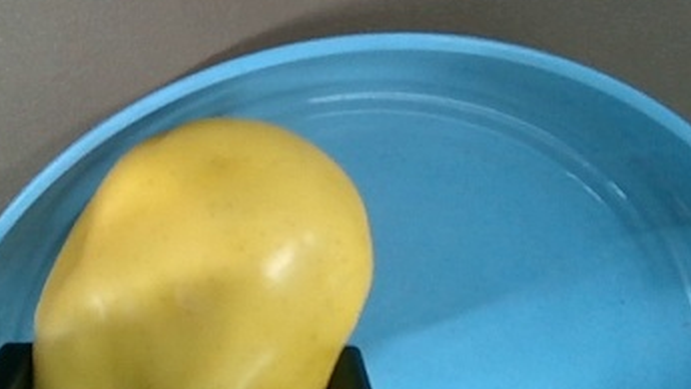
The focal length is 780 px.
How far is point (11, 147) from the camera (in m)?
0.178
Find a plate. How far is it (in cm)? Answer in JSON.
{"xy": [589, 241], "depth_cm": 17.7}
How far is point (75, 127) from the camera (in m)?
0.177
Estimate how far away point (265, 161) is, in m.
0.144
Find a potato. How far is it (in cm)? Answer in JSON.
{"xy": [201, 331], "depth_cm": 13.4}
